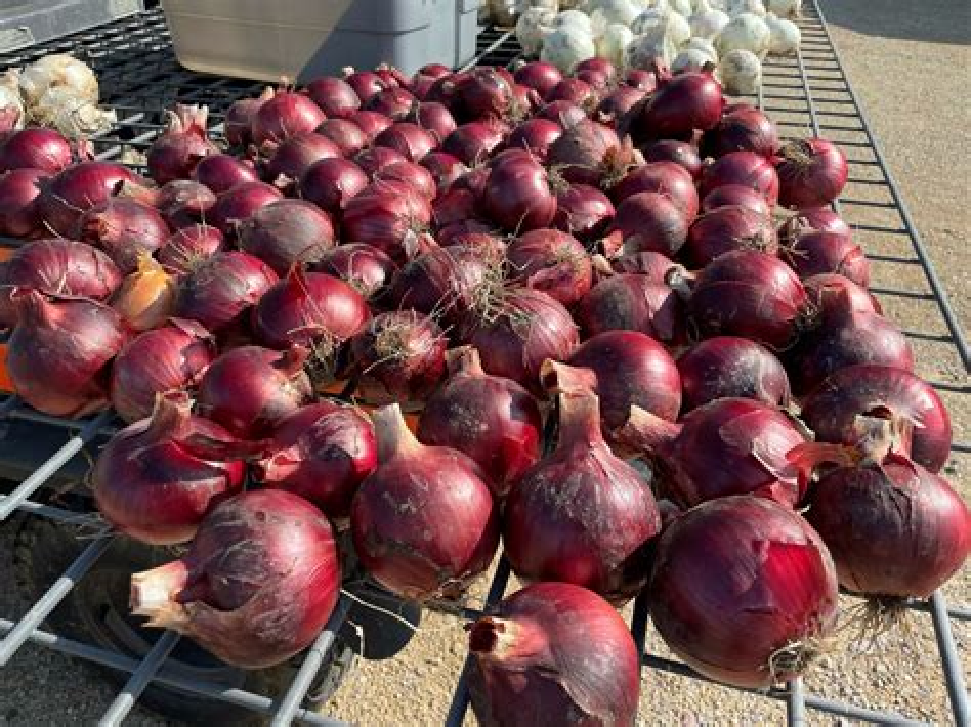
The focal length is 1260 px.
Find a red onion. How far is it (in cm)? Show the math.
Pixel: (248, 580)
Endpoints: (148, 623), (334, 543)
Span in the image = √((334 - 148)² + (623 - 543)²) = 202 px
Real span ≈ 9.8 cm
Depth = focal length · real span / span in the image = 1260 · 9.8 / 202 = 61.1 cm
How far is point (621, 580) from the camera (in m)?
0.63
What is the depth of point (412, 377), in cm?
77.7
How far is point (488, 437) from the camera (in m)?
0.69
